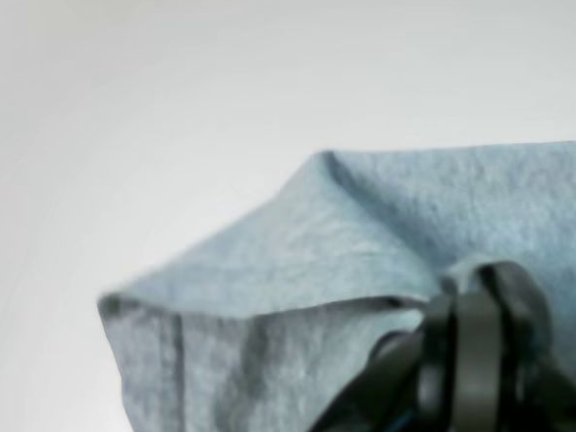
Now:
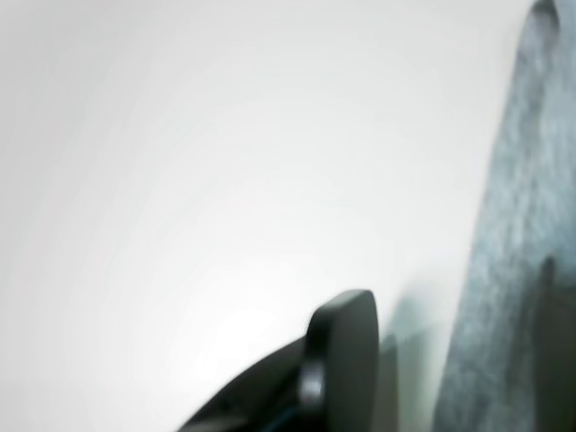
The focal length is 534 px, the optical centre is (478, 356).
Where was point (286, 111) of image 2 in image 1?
out of view
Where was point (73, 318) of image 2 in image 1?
out of view
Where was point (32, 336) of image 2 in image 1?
out of view
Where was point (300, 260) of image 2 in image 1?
out of view
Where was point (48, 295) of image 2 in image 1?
out of view
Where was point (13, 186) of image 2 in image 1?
out of view
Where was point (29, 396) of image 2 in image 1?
out of view
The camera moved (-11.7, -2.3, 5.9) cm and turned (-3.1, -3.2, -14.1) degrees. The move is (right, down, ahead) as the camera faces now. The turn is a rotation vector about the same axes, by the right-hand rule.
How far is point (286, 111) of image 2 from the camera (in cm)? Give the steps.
Same point in image 1: out of view, so can't triangulate
Estimated depth ≈ 14.8 cm
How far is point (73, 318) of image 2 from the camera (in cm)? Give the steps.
Same point in image 1: out of view, so can't triangulate
Estimated depth ≈ 14.4 cm
